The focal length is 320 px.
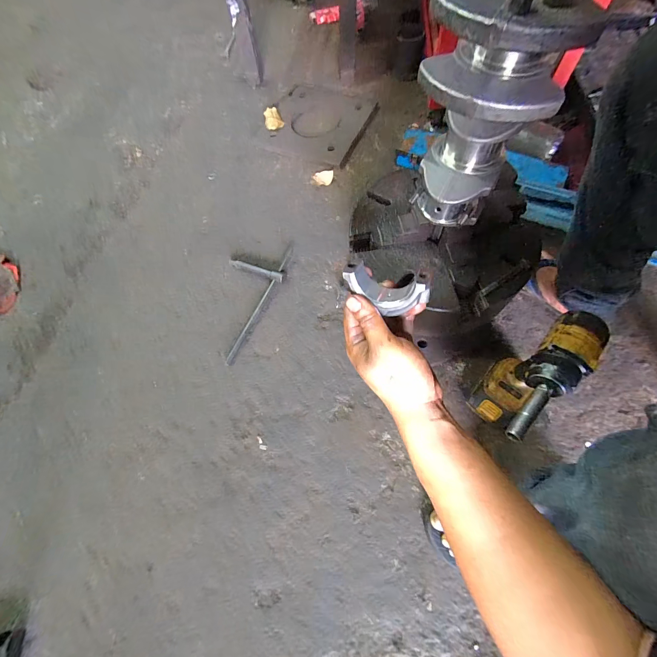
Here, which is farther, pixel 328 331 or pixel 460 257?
pixel 328 331

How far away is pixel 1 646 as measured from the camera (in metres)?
0.514

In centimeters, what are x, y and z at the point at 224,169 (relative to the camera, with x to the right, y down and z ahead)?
(-30.0, -45.8, 92.1)

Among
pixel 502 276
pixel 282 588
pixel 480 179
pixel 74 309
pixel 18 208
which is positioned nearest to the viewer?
pixel 480 179

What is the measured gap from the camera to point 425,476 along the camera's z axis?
0.269 meters

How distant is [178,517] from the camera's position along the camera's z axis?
57.9 cm

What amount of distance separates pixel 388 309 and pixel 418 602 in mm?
501

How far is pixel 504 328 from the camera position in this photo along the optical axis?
682 millimetres

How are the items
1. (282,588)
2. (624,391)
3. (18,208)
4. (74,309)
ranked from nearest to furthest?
(282,588)
(624,391)
(74,309)
(18,208)

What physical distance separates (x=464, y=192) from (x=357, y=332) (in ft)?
0.711

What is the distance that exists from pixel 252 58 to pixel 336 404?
3.670 ft

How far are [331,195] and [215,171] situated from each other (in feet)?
1.137

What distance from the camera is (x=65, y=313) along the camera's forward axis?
0.784 metres

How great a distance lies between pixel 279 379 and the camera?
2.199ft

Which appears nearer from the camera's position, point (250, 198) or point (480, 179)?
point (480, 179)

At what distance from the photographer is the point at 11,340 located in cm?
76.3

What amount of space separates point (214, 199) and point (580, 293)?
0.876 m

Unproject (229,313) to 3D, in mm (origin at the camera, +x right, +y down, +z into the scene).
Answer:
(-232, -35, 747)

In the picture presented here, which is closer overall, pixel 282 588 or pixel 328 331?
pixel 282 588

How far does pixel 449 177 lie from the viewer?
1.238 ft

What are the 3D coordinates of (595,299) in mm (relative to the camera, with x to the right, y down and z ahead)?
(474, -52, 568)

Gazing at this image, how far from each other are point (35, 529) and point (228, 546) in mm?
380

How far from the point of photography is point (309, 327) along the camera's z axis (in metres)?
0.724
